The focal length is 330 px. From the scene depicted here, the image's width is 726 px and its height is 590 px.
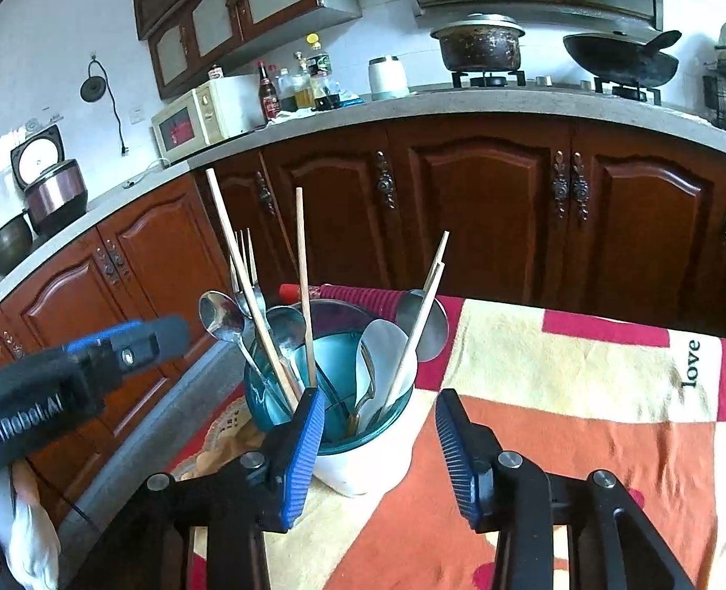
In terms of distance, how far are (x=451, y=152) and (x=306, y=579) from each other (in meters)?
0.725

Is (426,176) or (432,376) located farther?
(426,176)

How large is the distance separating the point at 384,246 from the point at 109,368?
2.530 feet

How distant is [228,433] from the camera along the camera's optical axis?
0.335 m

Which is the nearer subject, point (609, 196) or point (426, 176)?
point (609, 196)

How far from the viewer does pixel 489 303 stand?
343 millimetres

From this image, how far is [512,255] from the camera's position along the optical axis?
0.682 m

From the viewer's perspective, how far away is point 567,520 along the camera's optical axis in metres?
0.057

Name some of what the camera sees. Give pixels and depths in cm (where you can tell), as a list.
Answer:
- white spoon (387, 357): 20.5 cm
- wok (618, 59)
- microwave (196, 119): 108.3 cm
- tablecloth (583, 417): 25.1 cm
- pot (479, 44): 57.3 cm
- teal-rimmed white utensil cup (365, 464): 19.6 cm

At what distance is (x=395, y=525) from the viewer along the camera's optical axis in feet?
0.721

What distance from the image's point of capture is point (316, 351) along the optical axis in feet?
0.866

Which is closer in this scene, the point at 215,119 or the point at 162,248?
the point at 162,248

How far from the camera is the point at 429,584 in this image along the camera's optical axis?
0.171m

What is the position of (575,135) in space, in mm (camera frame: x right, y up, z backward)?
(397, 311, -466)

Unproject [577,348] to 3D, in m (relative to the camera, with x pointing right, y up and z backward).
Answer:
(0.222, -0.052, -0.281)

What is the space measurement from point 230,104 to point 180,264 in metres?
0.685

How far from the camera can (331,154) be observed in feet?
2.472

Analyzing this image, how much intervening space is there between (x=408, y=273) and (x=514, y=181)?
368 mm
